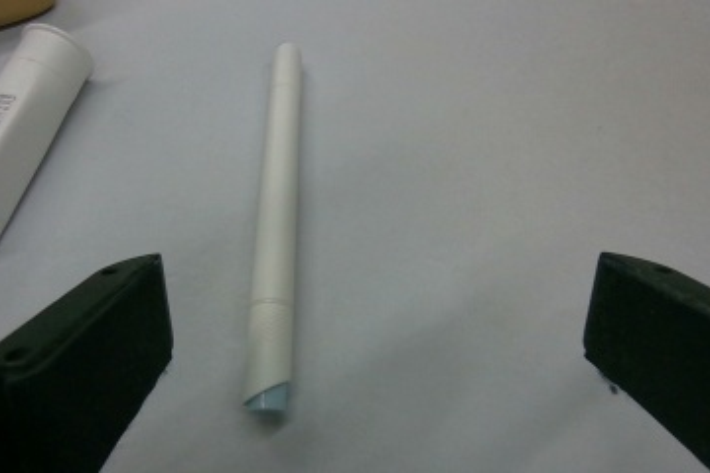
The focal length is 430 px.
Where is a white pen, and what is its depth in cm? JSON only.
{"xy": [271, 300], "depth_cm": 12.4}
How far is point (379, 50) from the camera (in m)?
0.199
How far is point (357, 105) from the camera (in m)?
0.181
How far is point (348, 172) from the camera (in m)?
0.162
